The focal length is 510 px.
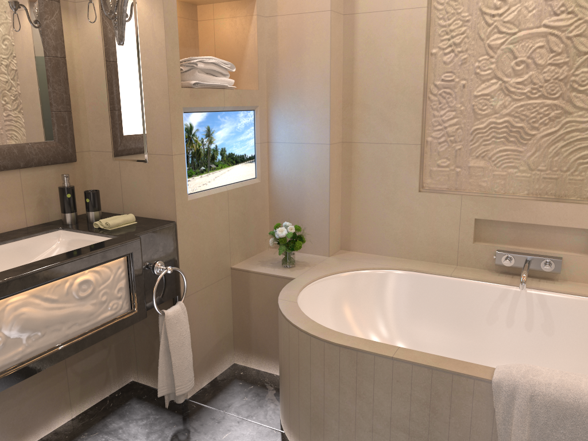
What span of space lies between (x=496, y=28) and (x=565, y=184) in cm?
77

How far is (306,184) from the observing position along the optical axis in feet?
8.89

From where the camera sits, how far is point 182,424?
2.19 metres

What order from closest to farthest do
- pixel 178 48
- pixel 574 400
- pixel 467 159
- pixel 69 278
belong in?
1. pixel 574 400
2. pixel 69 278
3. pixel 178 48
4. pixel 467 159

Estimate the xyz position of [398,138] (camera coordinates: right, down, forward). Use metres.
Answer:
(0.53, -0.41, 2.57)

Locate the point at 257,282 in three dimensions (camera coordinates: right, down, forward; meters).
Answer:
(-0.18, 0.31, 2.52)

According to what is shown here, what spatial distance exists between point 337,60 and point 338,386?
5.26 feet

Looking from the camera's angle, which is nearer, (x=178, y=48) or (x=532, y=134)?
(x=178, y=48)

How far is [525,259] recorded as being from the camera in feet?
7.76

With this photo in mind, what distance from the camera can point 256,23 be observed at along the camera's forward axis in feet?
8.44

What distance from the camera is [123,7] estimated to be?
2.07m

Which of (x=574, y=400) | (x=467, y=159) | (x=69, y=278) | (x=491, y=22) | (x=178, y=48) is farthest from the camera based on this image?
(x=467, y=159)

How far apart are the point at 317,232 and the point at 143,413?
122 centimetres

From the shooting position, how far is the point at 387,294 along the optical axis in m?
2.54

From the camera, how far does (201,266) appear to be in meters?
2.37

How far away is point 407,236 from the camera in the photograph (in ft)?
8.72

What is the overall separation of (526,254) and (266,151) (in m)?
1.40

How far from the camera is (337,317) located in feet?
8.07

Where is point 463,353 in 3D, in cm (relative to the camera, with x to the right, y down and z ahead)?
(78, 61, 234)

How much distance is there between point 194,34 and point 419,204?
149 centimetres

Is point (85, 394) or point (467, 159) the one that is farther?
point (467, 159)

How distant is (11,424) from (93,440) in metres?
0.32

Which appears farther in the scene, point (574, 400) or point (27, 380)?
point (27, 380)
